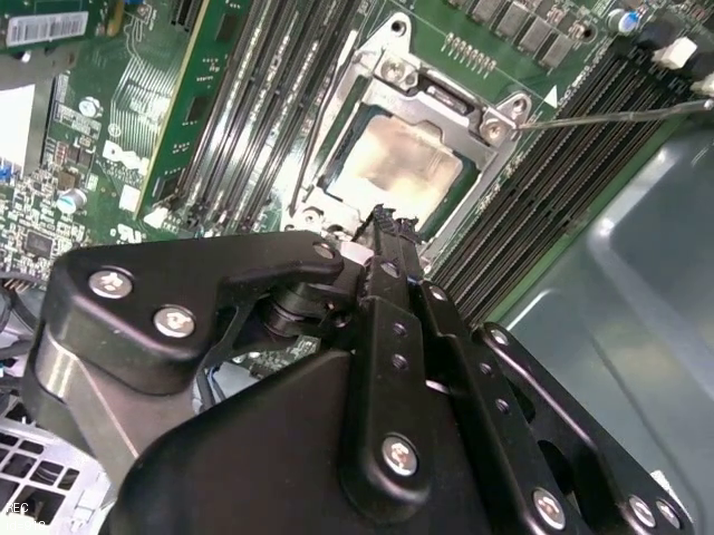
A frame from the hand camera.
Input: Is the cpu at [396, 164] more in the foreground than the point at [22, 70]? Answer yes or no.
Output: no
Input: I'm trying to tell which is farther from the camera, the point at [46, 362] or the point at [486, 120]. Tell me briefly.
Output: It would be the point at [486, 120].
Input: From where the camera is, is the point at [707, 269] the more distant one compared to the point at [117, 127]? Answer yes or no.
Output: no
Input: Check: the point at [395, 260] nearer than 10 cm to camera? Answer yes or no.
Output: no
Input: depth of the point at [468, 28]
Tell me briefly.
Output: Somewhere near 15.8 cm.
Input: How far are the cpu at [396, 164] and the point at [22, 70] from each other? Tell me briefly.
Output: ~12.4 cm
